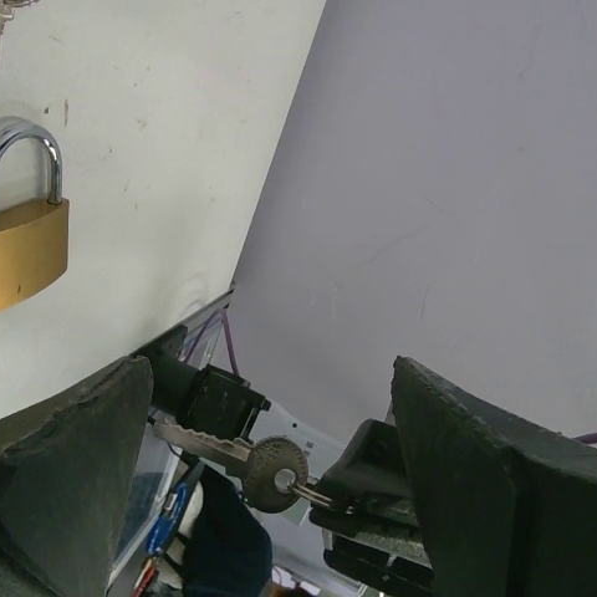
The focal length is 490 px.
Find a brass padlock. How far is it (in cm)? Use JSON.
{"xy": [16, 243], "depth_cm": 26.2}
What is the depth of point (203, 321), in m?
0.74
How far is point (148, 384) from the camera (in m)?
0.15
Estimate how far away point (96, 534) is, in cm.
10.4
